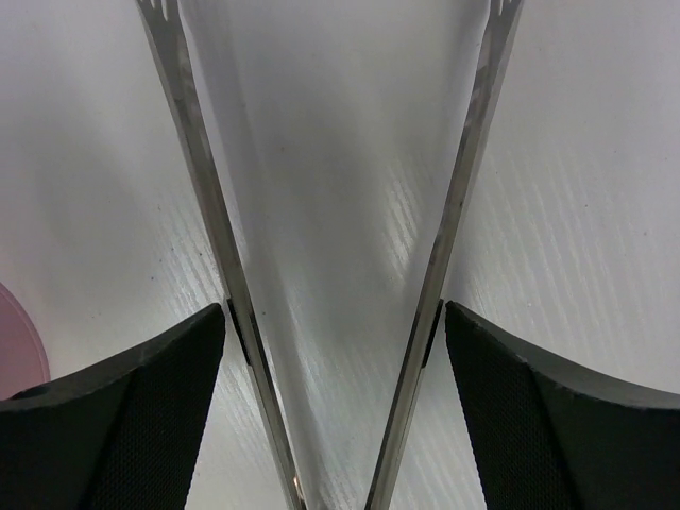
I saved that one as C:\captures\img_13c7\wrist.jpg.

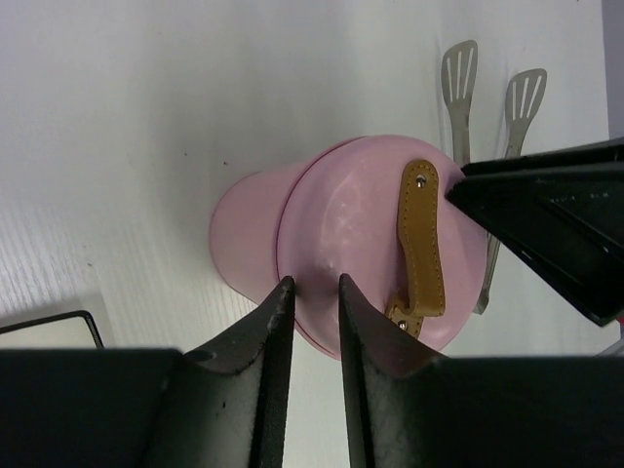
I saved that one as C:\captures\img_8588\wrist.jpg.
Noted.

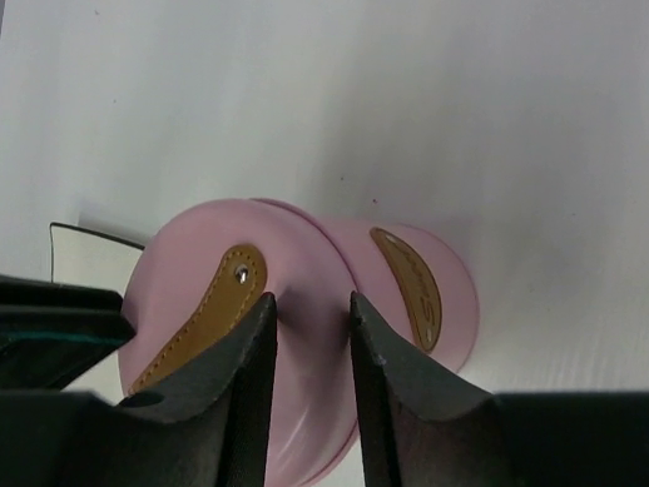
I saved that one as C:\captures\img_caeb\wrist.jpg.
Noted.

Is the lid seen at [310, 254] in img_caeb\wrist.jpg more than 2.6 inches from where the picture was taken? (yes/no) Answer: yes
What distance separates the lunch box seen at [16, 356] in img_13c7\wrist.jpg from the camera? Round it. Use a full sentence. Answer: From the look of it, the lunch box seen at [16, 356] in img_13c7\wrist.jpg is 6 inches from the camera.
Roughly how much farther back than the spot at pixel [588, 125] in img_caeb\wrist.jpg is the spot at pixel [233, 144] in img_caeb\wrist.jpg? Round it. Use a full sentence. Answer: The spot at pixel [233, 144] in img_caeb\wrist.jpg is farther from the camera than the spot at pixel [588, 125] in img_caeb\wrist.jpg by 5 inches.
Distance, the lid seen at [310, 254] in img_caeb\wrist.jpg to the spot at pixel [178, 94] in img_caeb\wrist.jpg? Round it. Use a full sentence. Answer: Measured in 3D, the distance from the lid seen at [310, 254] in img_caeb\wrist.jpg to the spot at pixel [178, 94] in img_caeb\wrist.jpg is 12 inches.
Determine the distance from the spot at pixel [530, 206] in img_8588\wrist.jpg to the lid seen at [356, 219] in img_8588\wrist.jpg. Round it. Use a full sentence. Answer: The segment joining the spot at pixel [530, 206] in img_8588\wrist.jpg and the lid seen at [356, 219] in img_8588\wrist.jpg has a length of 3 inches.
